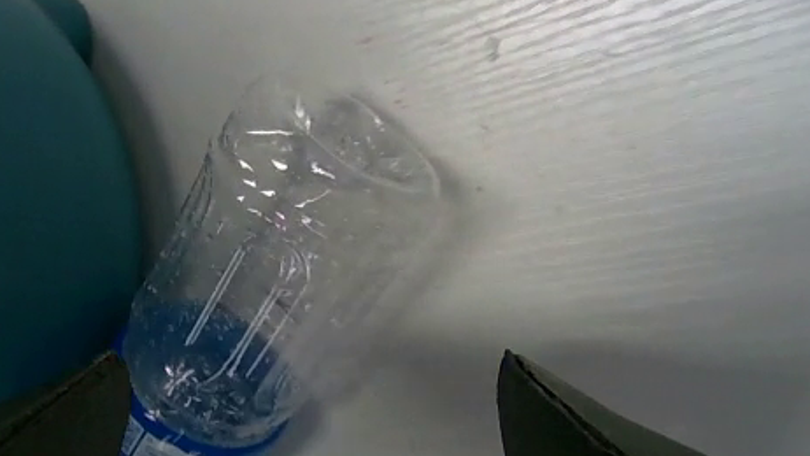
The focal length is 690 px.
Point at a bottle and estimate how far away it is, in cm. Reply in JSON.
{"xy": [230, 363], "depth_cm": 20.3}
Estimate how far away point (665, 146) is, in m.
0.18
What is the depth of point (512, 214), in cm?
20.1
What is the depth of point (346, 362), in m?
0.24
